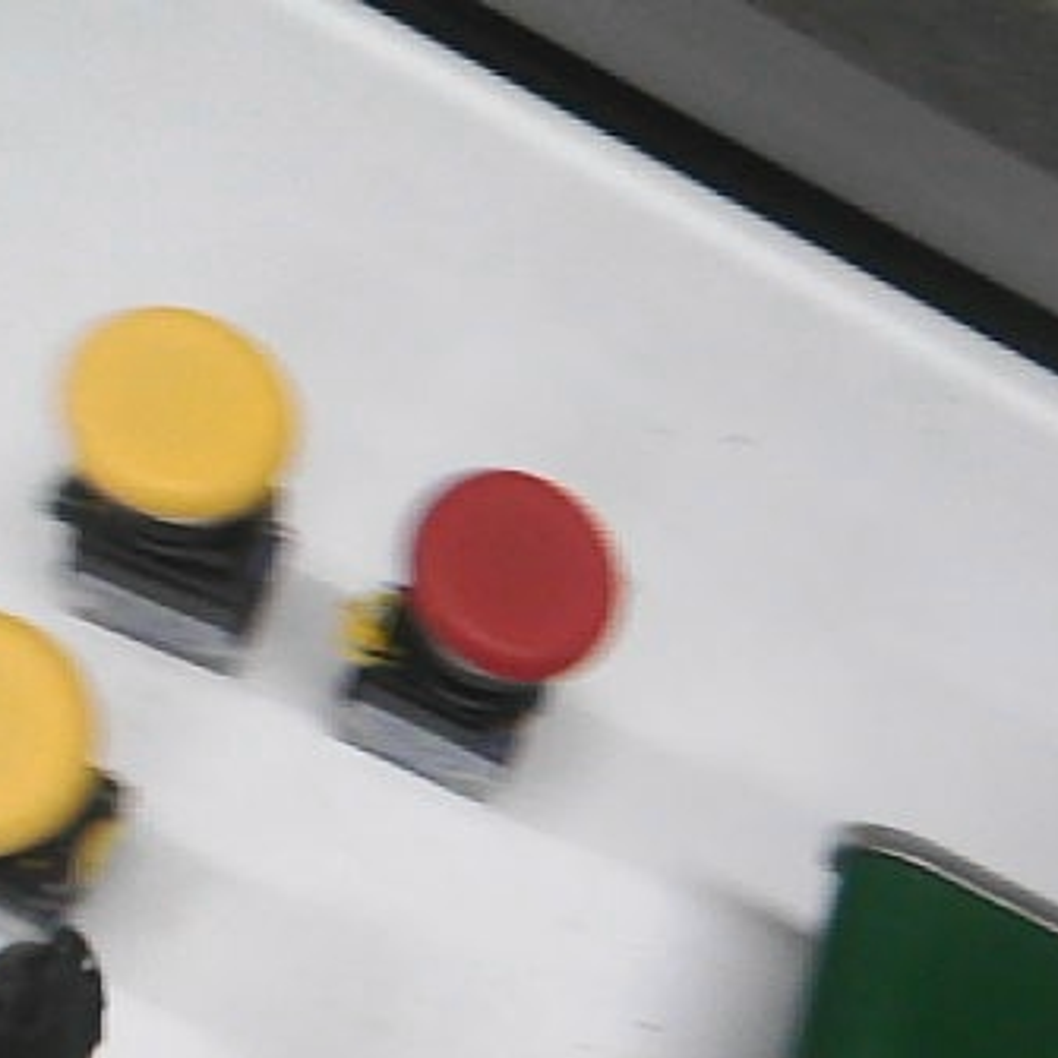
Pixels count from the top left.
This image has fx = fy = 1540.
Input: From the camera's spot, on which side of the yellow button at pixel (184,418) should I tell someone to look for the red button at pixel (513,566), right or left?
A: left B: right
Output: B
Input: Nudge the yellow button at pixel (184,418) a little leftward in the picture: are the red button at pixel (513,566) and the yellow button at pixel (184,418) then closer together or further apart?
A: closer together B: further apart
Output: B
